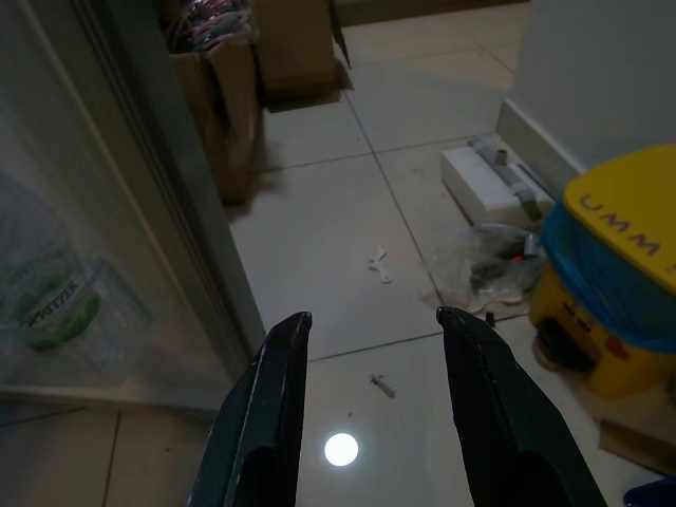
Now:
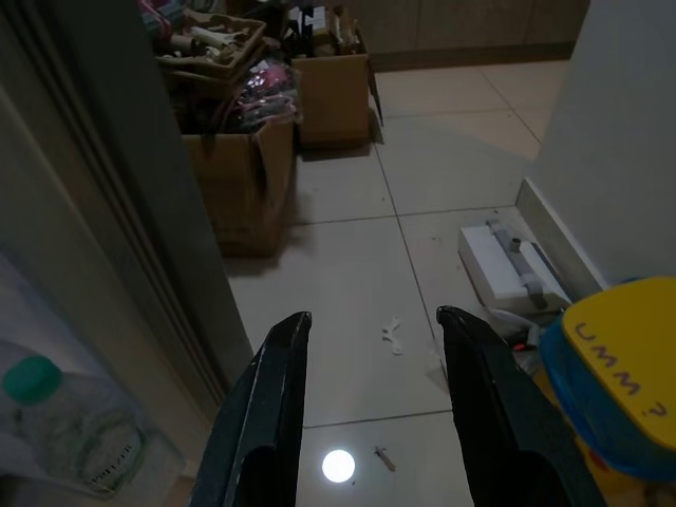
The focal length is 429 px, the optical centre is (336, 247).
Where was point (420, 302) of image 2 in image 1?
[406, 229]
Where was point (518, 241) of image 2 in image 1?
[504, 153]
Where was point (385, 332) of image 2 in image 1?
[371, 262]
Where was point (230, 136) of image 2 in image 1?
[180, 56]
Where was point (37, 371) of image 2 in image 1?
out of view
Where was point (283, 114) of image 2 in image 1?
[238, 33]
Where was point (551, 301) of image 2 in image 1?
[545, 210]
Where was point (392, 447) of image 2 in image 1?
[390, 374]
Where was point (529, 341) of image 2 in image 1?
[527, 252]
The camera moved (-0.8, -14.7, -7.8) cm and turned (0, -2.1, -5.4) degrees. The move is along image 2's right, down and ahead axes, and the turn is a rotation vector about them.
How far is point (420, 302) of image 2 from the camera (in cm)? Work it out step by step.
Match in image 1: (406, 229)
Lens distortion: small
With the camera's turn undone = (406, 229) rotated by (0, 2.1, 5.4) degrees = (424, 236)
Disparity in y = 236 - 302 = -66 px
Pixels from centre = 236 - 247 = -11 px
Depth = (focal length * move down - pixels from centre * move ahead) / disparity = (429 * (-14.7) - (-11) * (-7.8)) / (-66) = (-6306.3 - 85.8) / (-66) = -6392.1 / (-66) = 96.9 cm
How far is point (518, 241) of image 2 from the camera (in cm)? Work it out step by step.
Match in image 1: (504, 153)
Lens distortion: small
With the camera's turn undone = (504, 153) rotated by (0, 2.1, 5.4) degrees = (531, 169)
Disparity in y = 169 - 241 = -72 px
Pixels from centre = 169 - 247 = -78 px
Depth = (focal length * move down - pixels from centre * move ahead) / disparity = (429 * (-14.7) - (-78) * (-7.8)) / (-72) = (-6306.3 - 608.4) / (-72) = -6914.7 / (-72) = 96.0 cm
